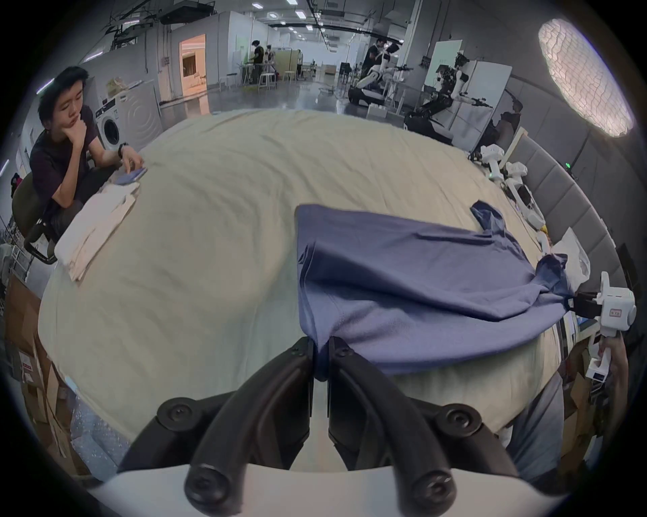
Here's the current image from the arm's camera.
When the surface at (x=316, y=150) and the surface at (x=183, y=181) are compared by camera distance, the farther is the surface at (x=316, y=150).
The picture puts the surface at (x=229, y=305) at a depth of 8.4 inches.
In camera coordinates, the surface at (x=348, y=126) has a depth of 24.8 inches.
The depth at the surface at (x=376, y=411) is 2.0 inches.
